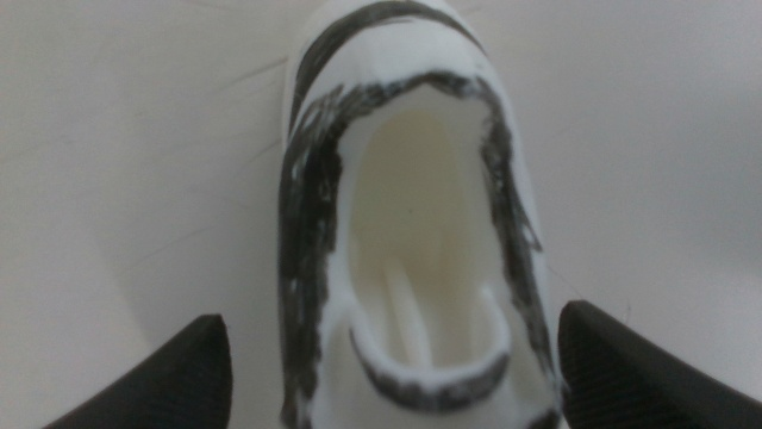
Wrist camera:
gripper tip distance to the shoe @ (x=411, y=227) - 1.2 inches
